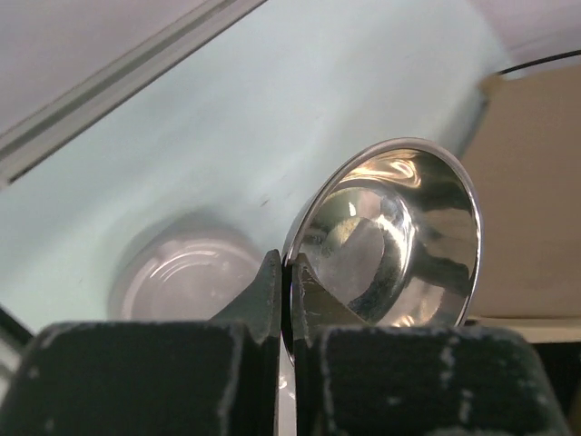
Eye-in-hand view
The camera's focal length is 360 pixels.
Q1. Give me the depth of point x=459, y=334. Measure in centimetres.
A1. 3

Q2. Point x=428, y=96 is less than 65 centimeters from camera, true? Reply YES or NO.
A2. YES

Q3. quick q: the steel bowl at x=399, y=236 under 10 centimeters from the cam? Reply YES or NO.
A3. NO

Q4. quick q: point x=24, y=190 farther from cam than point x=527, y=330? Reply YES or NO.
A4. YES

